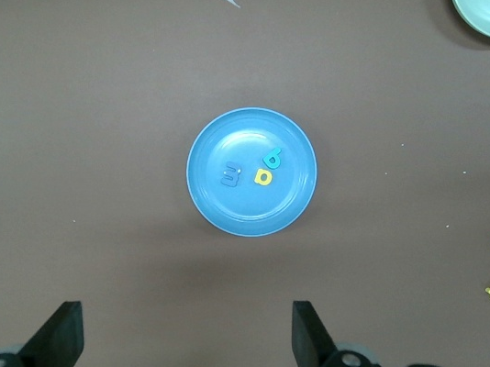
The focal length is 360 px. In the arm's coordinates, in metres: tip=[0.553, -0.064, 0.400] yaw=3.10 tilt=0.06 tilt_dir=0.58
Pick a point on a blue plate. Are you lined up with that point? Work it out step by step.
Blue plate: pixel (251, 161)
Spot straight below the gripper: (216, 183)
Offset right in the image ≈ 0.056 m
Offset up in the image ≈ 0.033 m
Image right, in the arm's axes = (cos(yaw), sin(yaw)) = (cos(3.10), sin(3.10)) = (-0.999, 0.042)
Image up, in the arm's axes = (-sin(yaw), cos(yaw)) = (-0.042, -0.999)
Move = offset right × image right + offset up × image up = 0.056 × (-0.999, 0.042) + 0.033 × (-0.042, -0.999) = (-0.057, -0.031) m
New position = tip + move = (0.553, -0.064) + (-0.057, -0.031) = (0.496, -0.095) m
Length of the move = √((-0.057)² + (-0.031)²) = 0.065 m
Lined up (within 0.02 m)? 0.065 ≥ 0.02, so no
